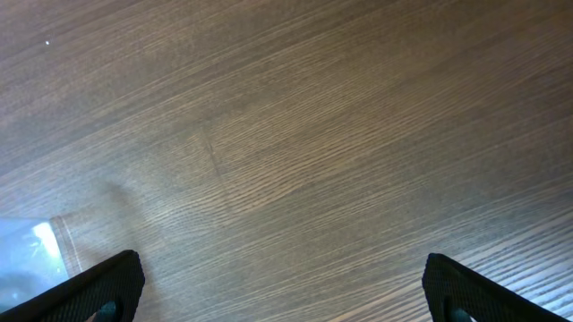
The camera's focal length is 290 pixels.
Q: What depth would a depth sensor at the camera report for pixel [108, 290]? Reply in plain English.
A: About 0.077 metres from the camera.
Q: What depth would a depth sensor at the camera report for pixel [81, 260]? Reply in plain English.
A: About 0.295 metres from the camera.
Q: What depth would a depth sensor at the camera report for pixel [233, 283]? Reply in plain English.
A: About 0.276 metres from the camera.
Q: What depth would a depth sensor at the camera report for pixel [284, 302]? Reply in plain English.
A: About 0.269 metres from the camera.
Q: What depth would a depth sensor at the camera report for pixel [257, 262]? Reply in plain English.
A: About 0.277 metres from the camera.
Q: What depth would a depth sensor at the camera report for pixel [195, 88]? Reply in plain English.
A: About 0.311 metres from the camera.
